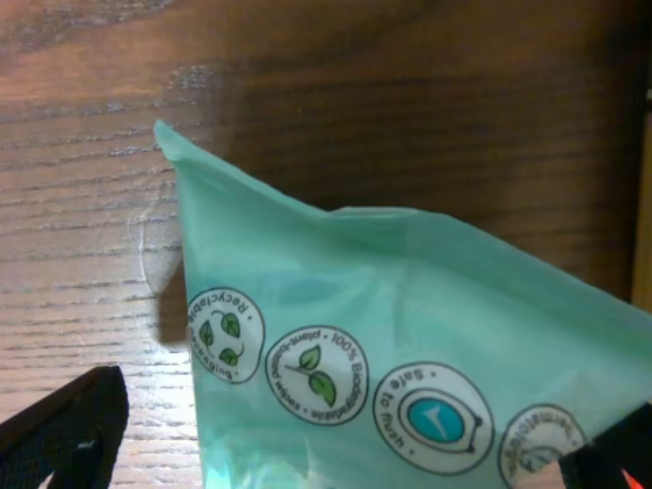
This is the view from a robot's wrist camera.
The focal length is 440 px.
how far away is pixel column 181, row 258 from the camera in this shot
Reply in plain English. It's about 0.105 m away.
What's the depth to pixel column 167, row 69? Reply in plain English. I'd estimate 0.091 m.
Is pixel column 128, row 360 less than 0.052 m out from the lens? No
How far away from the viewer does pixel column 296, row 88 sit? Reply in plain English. 0.090 m from the camera.
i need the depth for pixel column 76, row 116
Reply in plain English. It's about 0.097 m away.
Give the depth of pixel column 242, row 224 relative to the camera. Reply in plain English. Roughly 0.066 m.
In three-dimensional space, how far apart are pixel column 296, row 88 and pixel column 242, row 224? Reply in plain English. Estimated: 0.037 m.
